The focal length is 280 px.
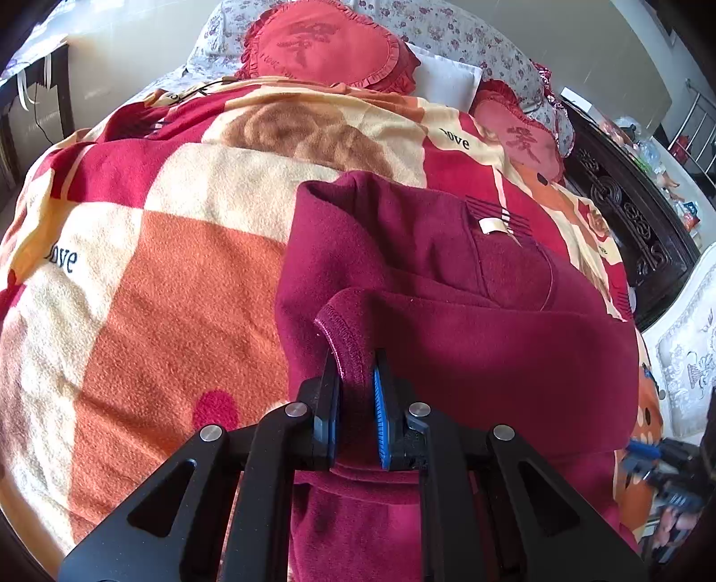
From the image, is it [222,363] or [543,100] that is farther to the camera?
[543,100]

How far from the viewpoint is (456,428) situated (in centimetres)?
6.7

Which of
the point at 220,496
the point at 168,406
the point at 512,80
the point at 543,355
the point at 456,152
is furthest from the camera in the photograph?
the point at 512,80

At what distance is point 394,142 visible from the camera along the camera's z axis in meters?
0.297

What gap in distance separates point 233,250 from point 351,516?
17.4 cm

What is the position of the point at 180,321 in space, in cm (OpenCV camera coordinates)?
(-10.7, 1.8, 14.4)

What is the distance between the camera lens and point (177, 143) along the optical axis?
0.563ft

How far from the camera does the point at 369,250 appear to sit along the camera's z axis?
135mm

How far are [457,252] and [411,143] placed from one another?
214 millimetres

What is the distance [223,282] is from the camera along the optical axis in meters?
0.158

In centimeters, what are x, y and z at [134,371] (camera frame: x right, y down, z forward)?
(-13.0, 4.7, 11.8)

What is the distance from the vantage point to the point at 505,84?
59.2 cm

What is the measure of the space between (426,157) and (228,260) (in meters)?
0.287

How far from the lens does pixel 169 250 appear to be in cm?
15.4

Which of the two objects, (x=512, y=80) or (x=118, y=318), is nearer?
(x=118, y=318)

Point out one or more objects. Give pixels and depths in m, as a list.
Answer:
- maroon garment [470, 340]: 0.143 m
- blanket [156, 286]: 0.144 m

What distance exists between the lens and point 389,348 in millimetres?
131

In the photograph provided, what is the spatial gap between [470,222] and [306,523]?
244mm
